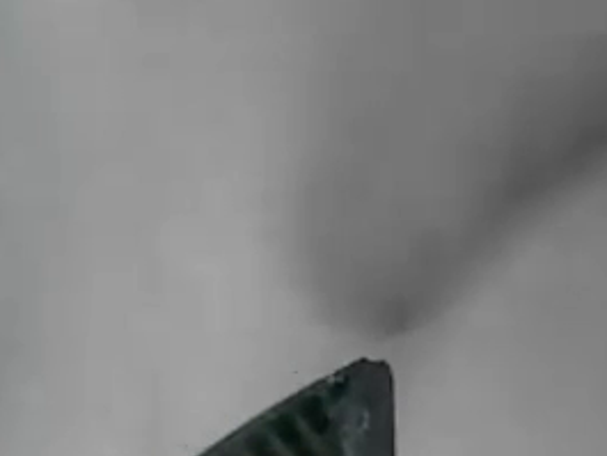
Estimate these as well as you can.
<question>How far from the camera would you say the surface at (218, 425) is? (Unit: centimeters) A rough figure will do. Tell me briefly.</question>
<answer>Seen from the camera, the surface at (218, 425) lies at a depth of 16 cm.</answer>
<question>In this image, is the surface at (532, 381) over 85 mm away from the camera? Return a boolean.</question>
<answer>true</answer>
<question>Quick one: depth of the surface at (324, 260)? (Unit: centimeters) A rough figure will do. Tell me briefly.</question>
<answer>In camera coordinates, the surface at (324, 260) has a depth of 15 cm.</answer>
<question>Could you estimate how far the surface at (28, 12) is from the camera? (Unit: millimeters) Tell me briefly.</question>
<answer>In camera coordinates, the surface at (28, 12) has a depth of 152 mm.</answer>
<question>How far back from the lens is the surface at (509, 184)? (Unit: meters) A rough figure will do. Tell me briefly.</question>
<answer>The surface at (509, 184) is at a depth of 0.14 m.</answer>
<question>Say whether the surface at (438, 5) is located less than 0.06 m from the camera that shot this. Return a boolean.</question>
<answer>false</answer>
